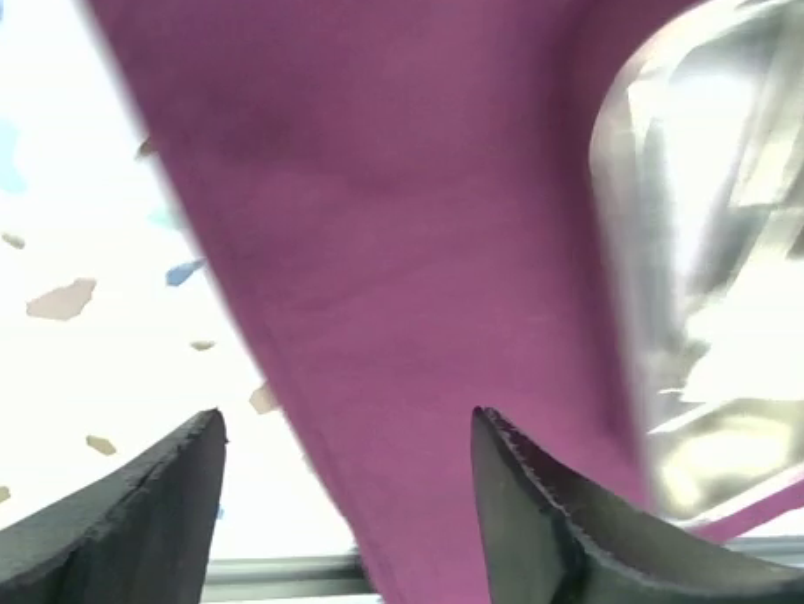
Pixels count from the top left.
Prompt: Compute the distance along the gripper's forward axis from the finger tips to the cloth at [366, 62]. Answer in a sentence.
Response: Along the gripper's pointing direction, the cloth at [366, 62] lies ahead of the fingertips by 7.4 cm.

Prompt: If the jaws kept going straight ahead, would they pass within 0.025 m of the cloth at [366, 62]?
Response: Nope

